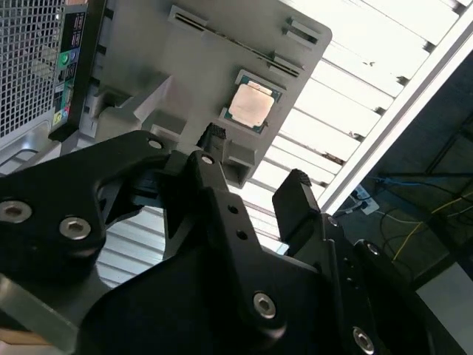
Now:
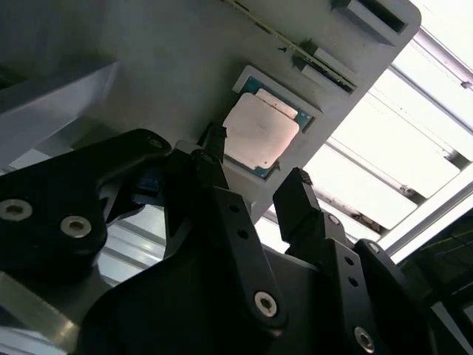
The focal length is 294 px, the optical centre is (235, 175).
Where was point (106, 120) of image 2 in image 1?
[166, 109]
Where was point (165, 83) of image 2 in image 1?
[197, 84]
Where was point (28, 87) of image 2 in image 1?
[143, 93]
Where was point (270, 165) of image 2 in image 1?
[261, 123]
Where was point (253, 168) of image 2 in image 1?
[251, 127]
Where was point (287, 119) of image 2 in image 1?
[267, 96]
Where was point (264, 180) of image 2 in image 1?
[259, 134]
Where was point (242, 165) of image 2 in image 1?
[244, 125]
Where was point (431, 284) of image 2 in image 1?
[445, 242]
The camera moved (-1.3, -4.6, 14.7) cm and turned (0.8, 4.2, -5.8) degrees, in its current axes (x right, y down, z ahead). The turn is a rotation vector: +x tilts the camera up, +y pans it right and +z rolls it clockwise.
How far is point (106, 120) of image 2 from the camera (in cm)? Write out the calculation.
Same point in image 1: (166, 109)
Lens distortion: small
With the camera's turn undone = (166, 109) rotated by (-0.8, -4.2, 5.8) degrees = (150, 104)
Shift in x = 150 - 106 = 44 px
Pixels from centre = 150 - 235 = -85 px
Depth = (focal length * move right - pixels from centre * move ahead) / shift = (294 * (-1.3) - (-85) * 14.7) / 44 = (-382.2 - (-1249.5)) / 44 = 867.3 / 44 = 19.7 cm
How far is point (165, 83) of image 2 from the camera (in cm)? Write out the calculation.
Same point in image 1: (197, 84)
Lens distortion: small
With the camera's turn undone = (197, 84) rotated by (-0.8, -4.2, 5.8) degrees = (184, 83)
Shift in x = 184 - 165 = 19 px
Pixels from centre = 184 - 235 = -51 px
Depth = (focal length * move right - pixels from centre * move ahead) / shift = (294 * (-1.3) - (-51) * 14.7) / 19 = (-382.2 - (-749.7)) / 19 = 367.5 / 19 = 19.3 cm
